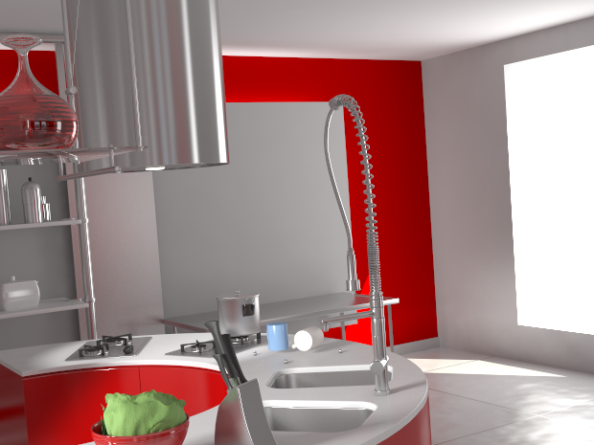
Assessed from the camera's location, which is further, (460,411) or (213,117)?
(460,411)

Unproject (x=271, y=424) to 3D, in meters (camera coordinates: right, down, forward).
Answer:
(-0.08, 0.62, 2.59)

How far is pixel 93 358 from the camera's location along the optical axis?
3.49m

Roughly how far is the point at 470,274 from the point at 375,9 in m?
2.88

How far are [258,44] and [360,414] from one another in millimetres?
4220

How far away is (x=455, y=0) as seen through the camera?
17.0 ft

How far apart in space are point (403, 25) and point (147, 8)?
116 inches

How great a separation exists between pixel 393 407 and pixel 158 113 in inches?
61.4

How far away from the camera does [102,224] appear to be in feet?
18.8

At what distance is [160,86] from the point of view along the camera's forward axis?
3334mm

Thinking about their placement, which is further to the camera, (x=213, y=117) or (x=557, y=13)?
(x=557, y=13)

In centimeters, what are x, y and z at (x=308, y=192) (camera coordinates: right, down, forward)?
(9, -23, 667)

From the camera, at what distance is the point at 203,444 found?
2.17 meters

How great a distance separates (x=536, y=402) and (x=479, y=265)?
1.81 metres

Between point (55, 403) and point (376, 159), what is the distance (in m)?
4.52

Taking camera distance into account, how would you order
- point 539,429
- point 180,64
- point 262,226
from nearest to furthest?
point 180,64
point 539,429
point 262,226

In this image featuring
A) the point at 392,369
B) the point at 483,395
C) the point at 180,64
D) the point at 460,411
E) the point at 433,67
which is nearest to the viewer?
the point at 392,369

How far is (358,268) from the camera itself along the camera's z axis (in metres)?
7.29

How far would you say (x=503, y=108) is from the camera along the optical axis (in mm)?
6855

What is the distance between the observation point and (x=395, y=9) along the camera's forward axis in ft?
17.5

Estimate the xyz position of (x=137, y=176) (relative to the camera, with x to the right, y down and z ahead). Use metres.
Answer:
(-1.10, -0.32, 5.85)

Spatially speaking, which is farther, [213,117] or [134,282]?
[134,282]

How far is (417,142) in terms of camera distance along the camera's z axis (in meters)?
7.63
